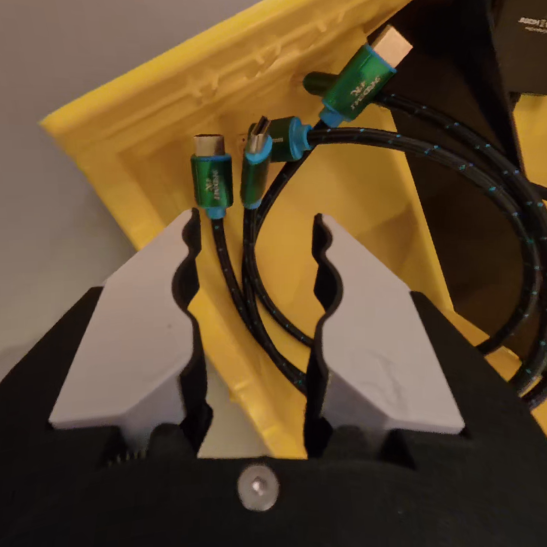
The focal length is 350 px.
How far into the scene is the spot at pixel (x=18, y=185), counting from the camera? Roughly 171 mm
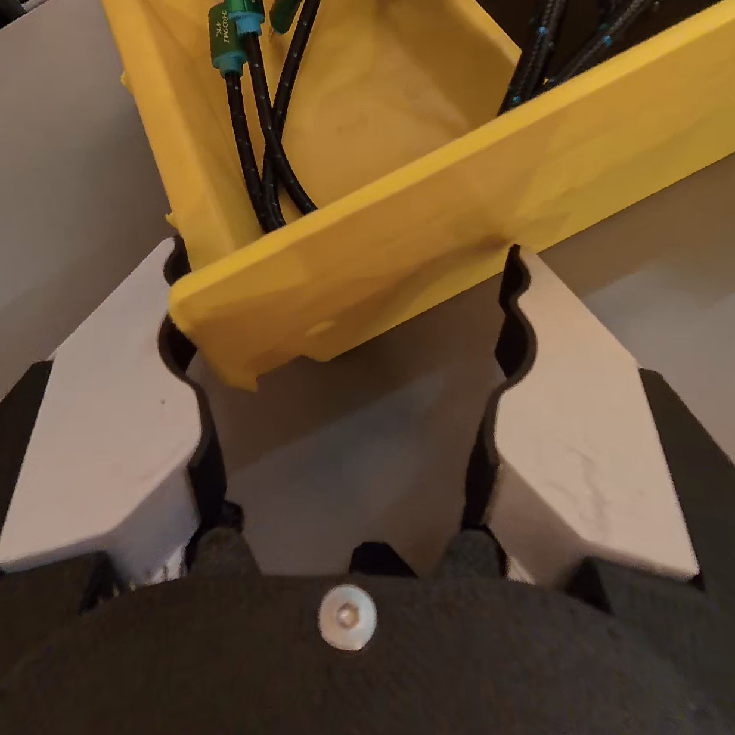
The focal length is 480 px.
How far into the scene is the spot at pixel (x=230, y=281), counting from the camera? Roughly 89 mm
